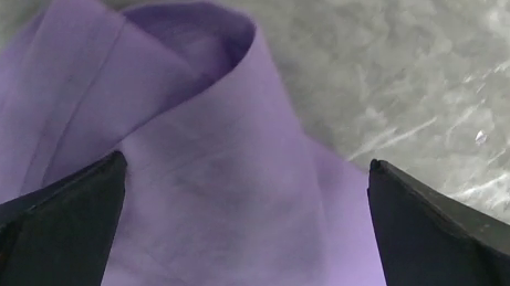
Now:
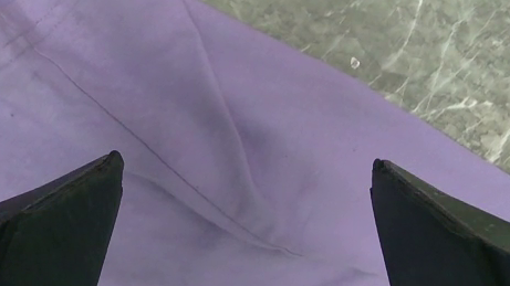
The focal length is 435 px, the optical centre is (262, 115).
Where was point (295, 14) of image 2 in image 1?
[430, 81]
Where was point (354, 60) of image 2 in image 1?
[481, 134]
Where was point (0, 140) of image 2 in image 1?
hidden
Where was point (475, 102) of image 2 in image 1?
out of view
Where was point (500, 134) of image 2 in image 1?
out of view
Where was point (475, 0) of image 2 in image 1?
out of view
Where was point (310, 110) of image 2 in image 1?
hidden
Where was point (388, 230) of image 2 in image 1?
on the gripper
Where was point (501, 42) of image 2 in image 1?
out of view
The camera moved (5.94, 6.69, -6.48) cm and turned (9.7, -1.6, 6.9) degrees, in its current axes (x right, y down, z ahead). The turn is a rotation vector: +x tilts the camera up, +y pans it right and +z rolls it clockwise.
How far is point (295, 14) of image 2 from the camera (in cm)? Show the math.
In image 1: (430, 81)
Lens distortion: small
With the camera's turn undone = (430, 81) rotated by (-9.7, 1.6, -6.9) degrees = (443, 134)
Parallax in x = 443 − 295 = 148 px
Pixels from centre = 443 − 262 = 181 px
Depth = (focal length × move right − pixels from centre × move ahead) ÷ parallax = (435 × 5.94 − 181 × (-6.48)) ÷ 148 = (2583.9 − (-1172.88)) ÷ 148 = 3756.78 ÷ 148 = 25.4 cm
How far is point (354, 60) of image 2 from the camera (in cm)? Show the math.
In image 1: (481, 134)
Lens distortion: small
With the camera's turn undone = (481, 134) rotated by (-9.7, 1.6, -6.9) degrees = (506, 181)
Parallax in x = 506 − 354 = 152 px
Pixels from centre = 506 − 262 = 244 px
Depth = (focal length × move right − pixels from centre × move ahead) ÷ parallax = (435 × 5.94 − 244 × (-6.48)) ÷ 152 = (2583.9 − (-1581.12)) ÷ 152 = 4165.02 ÷ 152 = 27.4 cm
